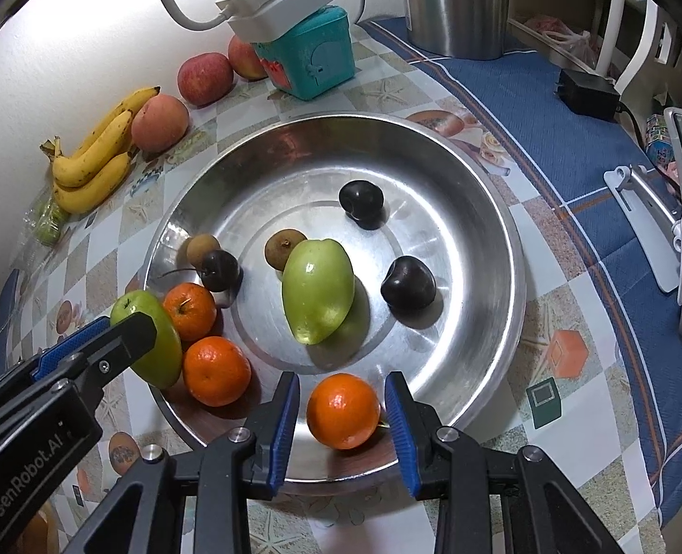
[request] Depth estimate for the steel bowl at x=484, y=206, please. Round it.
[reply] 0.14 meters
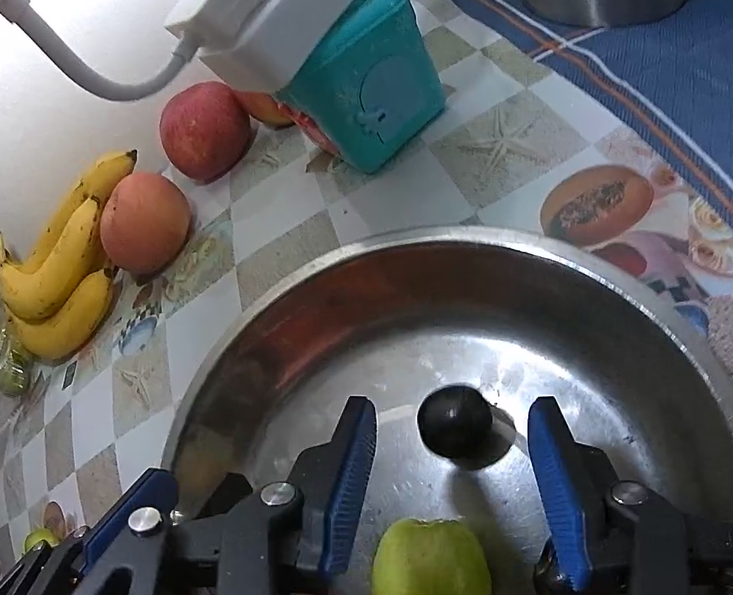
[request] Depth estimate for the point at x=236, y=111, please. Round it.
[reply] 0.31 meters
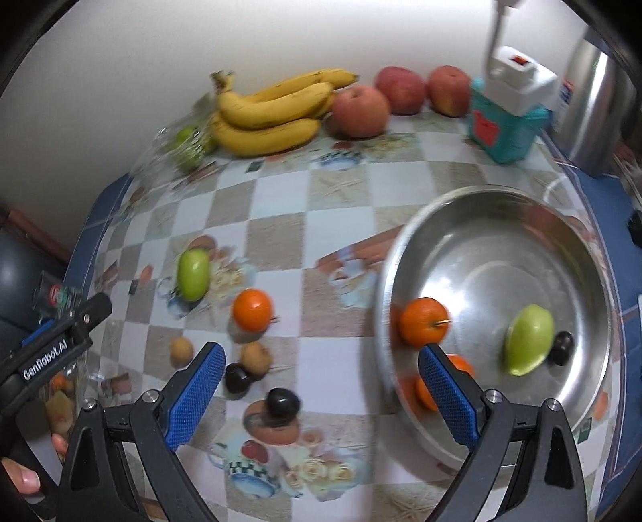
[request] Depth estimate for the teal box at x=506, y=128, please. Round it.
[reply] 0.17 meters
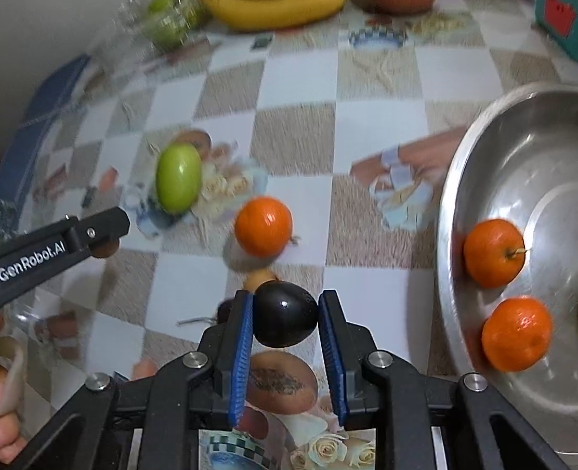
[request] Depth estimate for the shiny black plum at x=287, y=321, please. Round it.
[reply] 0.12 meters
